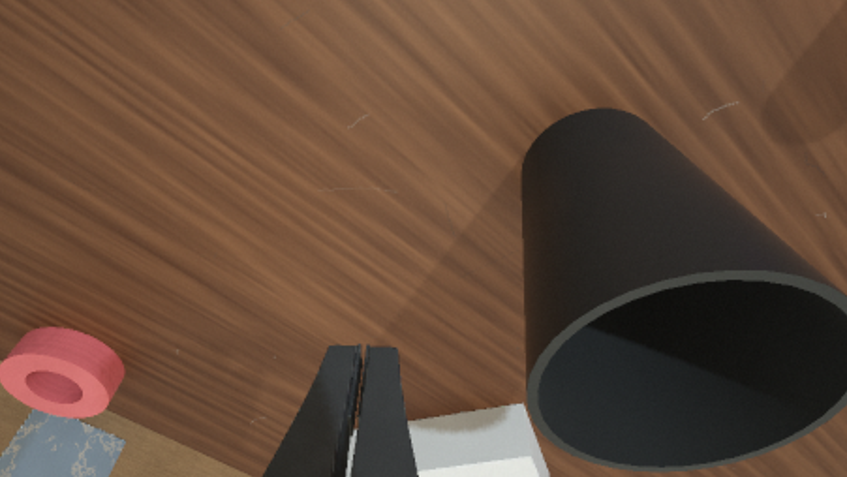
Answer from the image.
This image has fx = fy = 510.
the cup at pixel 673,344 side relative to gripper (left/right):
right
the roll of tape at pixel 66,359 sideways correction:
left 18.7 centimeters
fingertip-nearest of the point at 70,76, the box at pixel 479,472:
the point at 70,76
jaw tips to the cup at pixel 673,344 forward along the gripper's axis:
5.9 centimeters
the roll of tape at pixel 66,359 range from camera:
28.7 centimeters
